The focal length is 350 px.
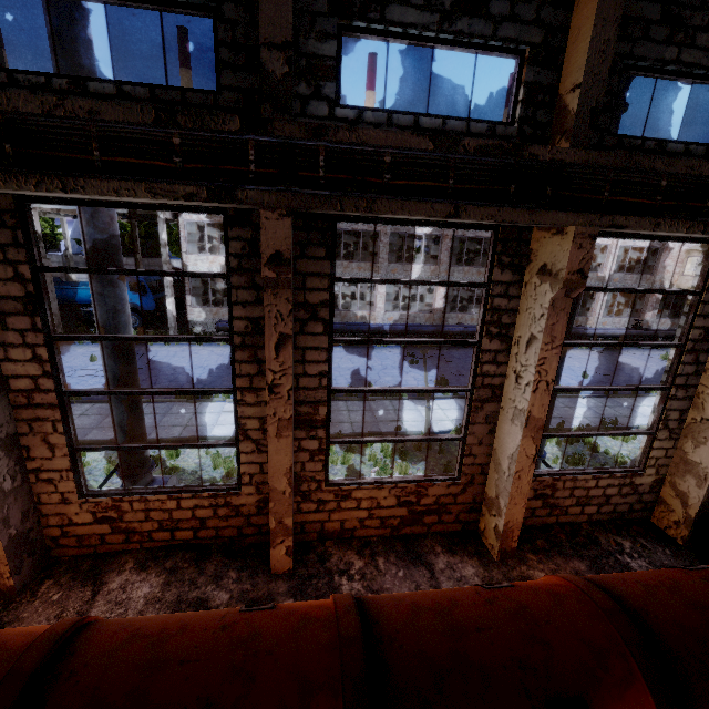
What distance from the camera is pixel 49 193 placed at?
4.34m

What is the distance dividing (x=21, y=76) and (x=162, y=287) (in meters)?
27.3

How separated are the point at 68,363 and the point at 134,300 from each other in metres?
7.96

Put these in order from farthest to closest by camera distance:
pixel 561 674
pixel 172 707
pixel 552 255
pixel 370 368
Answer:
pixel 370 368 → pixel 552 255 → pixel 561 674 → pixel 172 707

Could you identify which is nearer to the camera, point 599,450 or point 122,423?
point 122,423

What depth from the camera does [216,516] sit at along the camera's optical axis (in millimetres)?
7008

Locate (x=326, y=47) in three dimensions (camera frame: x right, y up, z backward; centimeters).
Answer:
(-40, 433, -499)

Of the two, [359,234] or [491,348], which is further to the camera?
[359,234]

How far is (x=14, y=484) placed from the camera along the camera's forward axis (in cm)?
595

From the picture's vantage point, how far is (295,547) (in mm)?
7273

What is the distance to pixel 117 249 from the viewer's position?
21.3ft

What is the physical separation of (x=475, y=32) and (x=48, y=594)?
37.0 ft

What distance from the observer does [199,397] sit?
49.7ft

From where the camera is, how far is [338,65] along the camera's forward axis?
5145 mm

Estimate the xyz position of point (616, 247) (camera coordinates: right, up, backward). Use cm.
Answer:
(2001, 817, -2708)

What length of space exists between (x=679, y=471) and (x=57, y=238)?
254ft

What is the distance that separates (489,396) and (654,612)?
3723mm

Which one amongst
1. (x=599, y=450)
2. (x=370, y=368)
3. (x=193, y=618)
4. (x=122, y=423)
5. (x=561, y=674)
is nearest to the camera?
(x=561, y=674)

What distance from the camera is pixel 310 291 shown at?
5.96 meters

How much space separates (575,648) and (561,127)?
6890 mm

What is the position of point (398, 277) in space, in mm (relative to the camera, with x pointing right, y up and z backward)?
(3173, 5582, -25703)

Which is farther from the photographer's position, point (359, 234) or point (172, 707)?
point (359, 234)

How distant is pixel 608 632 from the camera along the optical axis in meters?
3.86
